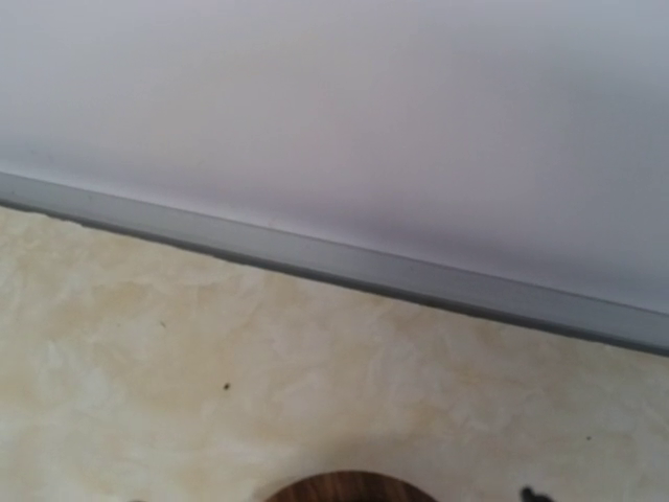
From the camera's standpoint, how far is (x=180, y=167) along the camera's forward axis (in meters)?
0.252

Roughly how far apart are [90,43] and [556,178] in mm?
197

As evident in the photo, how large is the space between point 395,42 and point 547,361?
0.513 ft

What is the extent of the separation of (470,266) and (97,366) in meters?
0.181

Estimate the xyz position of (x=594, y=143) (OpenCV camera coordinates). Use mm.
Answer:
(97, -39, 181)

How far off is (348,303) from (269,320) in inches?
1.49

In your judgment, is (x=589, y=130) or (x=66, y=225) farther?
(x=66, y=225)

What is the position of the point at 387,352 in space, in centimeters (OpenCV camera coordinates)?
(2.6, 4.5, 23.5)

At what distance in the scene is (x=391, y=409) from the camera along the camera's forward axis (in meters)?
0.220

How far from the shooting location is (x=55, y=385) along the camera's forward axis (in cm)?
22.1

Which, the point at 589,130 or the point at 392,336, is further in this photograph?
the point at 392,336

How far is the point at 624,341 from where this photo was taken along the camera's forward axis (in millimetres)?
238

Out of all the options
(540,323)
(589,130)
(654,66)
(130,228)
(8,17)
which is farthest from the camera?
(130,228)

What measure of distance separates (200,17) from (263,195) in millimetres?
93

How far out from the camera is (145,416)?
0.706 ft

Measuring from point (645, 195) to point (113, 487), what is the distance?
243 millimetres

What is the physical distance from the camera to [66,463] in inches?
7.95

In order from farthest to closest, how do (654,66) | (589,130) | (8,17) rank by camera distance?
(8,17), (589,130), (654,66)

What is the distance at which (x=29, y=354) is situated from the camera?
0.229 meters

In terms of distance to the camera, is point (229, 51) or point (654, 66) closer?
point (654, 66)

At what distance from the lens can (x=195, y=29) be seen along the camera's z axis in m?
0.186

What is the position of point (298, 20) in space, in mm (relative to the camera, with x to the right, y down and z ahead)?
(-11, -79, 174)

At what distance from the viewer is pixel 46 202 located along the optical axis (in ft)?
0.925
